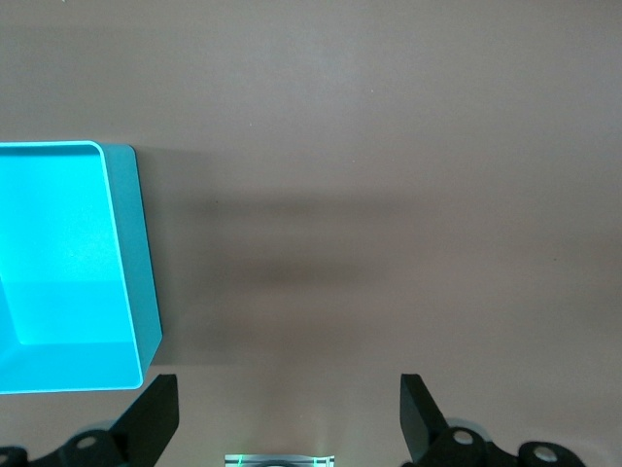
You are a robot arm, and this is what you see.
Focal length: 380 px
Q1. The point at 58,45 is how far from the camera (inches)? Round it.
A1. 18

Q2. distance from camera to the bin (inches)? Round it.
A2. 21

